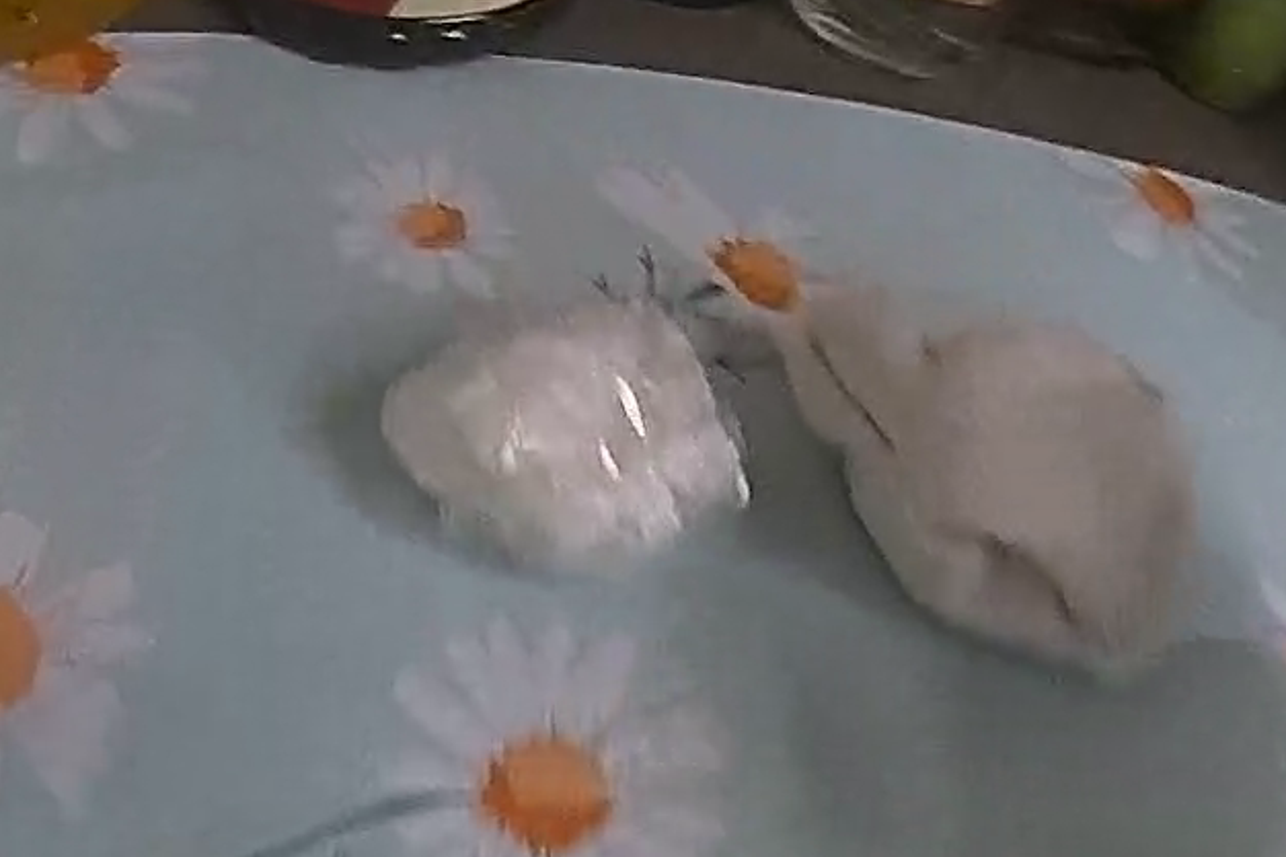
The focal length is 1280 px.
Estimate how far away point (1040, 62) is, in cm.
35.3
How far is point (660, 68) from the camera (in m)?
0.315
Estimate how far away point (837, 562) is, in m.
0.254
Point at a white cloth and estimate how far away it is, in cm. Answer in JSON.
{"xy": [1024, 492], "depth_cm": 21.1}
